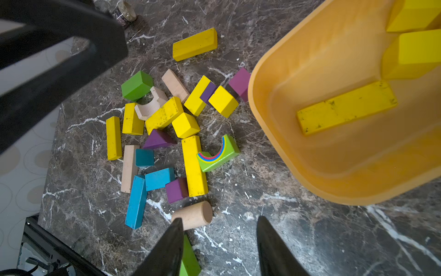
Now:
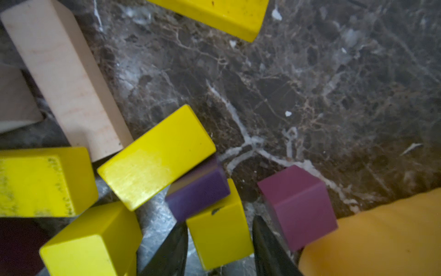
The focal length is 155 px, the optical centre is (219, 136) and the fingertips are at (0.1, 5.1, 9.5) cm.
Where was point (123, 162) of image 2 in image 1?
[189, 99]
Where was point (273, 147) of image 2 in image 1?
[236, 73]
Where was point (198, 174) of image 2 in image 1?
[208, 89]
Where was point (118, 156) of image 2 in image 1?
[187, 97]
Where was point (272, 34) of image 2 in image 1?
[222, 41]
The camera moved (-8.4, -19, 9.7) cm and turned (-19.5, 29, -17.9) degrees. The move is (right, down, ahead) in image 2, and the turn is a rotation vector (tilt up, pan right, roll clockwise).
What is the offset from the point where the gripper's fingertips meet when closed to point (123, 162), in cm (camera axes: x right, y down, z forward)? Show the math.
Match in image 1: (189, 99)
Lens distortion: small
With the camera's turn undone = (189, 99) rotated by (19.5, -29, 17.9) degrees = (105, -14)
Disparity in y = -14 - 162 = -176 px
Pixels from centre = -14 - 136 = -150 px
Depth = (focal length · move down - pixels from centre · move ahead) / disparity = (155 · (-19) - (-150) · 9.7) / (-176) = (-2945 - (-1455)) / (-176) = -1490 / (-176) = 8.5 cm
Right of the camera = (x - centre x) · depth / focal length = (123 - 219) · 8.5 / 155 = -5.3 cm
Down from the camera = (y - centre y) · depth / focal length = (162 - 136) · 8.5 / 155 = 1.4 cm
Offset = (right, down, depth) - fingertips = (-5.3, 1.4, 8.5) - (0.1, 5.1, 9.5) = (-5.4, -3.7, -1.0) cm
Is that point where the fingertips would close? no
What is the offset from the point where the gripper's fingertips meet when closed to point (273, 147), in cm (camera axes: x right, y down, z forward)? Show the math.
Match in image 1: (236, 73)
Lens distortion: small
With the camera's turn undone = (236, 73) rotated by (19.5, -29, 17.9) degrees = (184, -9)
Disparity in y = -9 - 147 = -156 px
Pixels from centre = -9 - 136 = -145 px
Depth = (focal length · move down - pixels from centre · move ahead) / disparity = (155 · (-19) - (-145) · 9.7) / (-156) = (-2945 - (-1406.5)) / (-156) = -1538.5 / (-156) = 9.9 cm
Right of the camera = (x - centre x) · depth / focal length = (273 - 219) · 9.9 / 155 = 3.4 cm
Down from the camera = (y - centre y) · depth / focal length = (147 - 136) · 9.9 / 155 = 0.7 cm
Offset = (right, down, depth) - fingertips = (3.4, 0.7, 9.9) - (0.1, 5.1, 9.5) = (3.3, -4.4, 0.4) cm
Is that point where the fingertips would close? no
